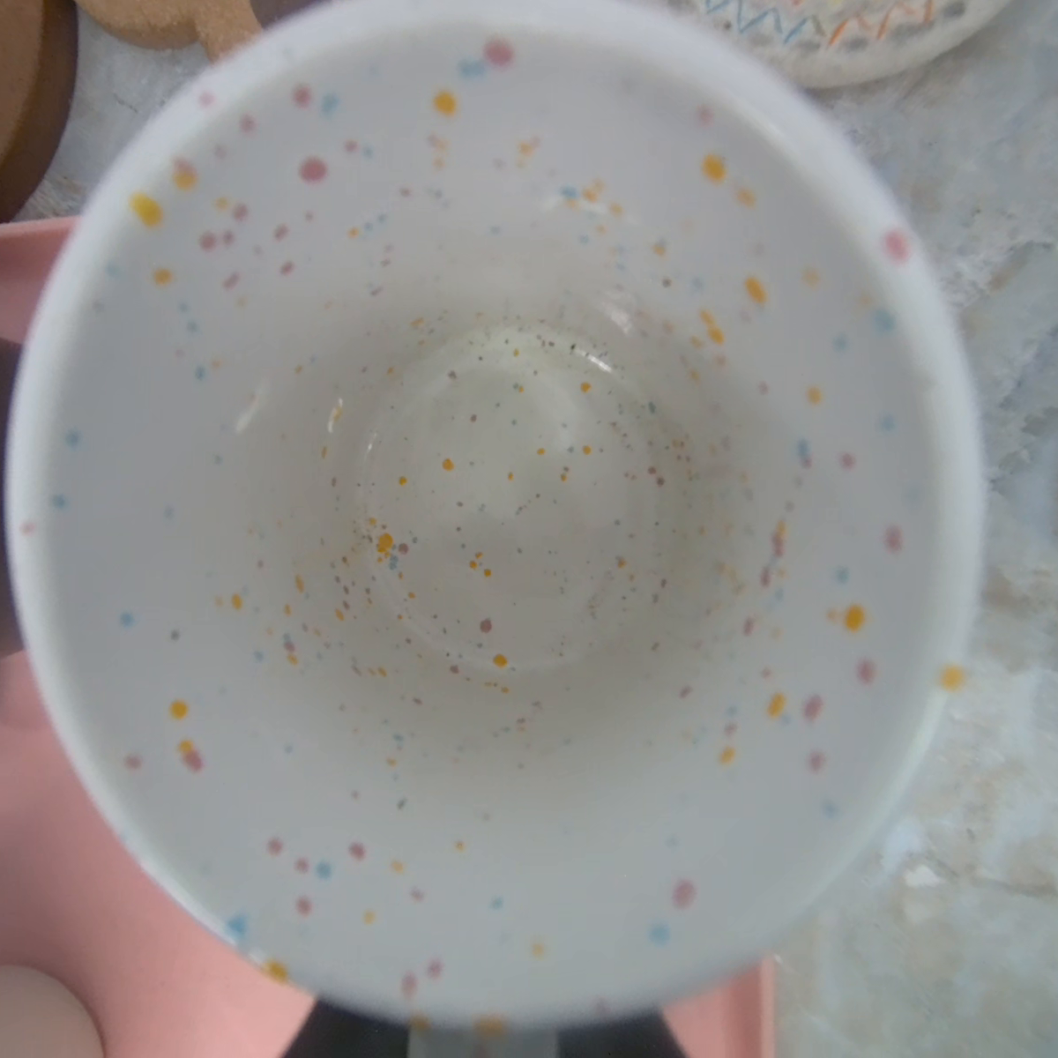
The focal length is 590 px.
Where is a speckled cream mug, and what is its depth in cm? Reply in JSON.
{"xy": [497, 468], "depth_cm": 13.7}
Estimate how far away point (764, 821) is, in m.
0.058
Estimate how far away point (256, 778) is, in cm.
7.2
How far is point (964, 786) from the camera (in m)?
0.143
